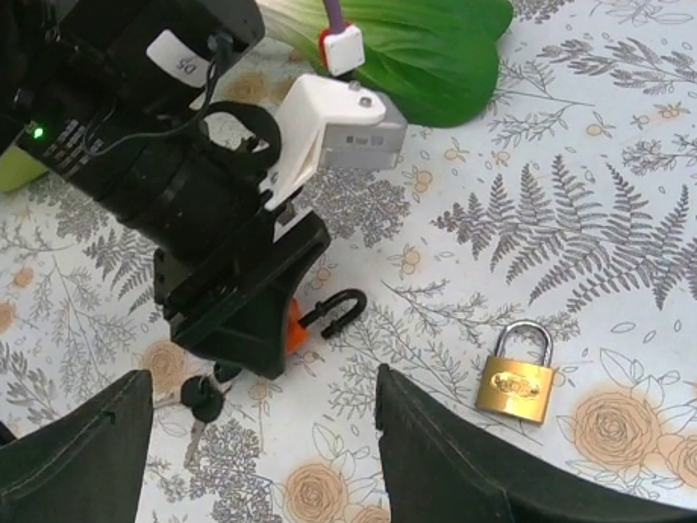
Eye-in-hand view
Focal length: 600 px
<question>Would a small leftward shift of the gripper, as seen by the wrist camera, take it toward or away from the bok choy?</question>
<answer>Away from</answer>
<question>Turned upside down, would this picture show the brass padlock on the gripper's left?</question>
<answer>Yes</answer>
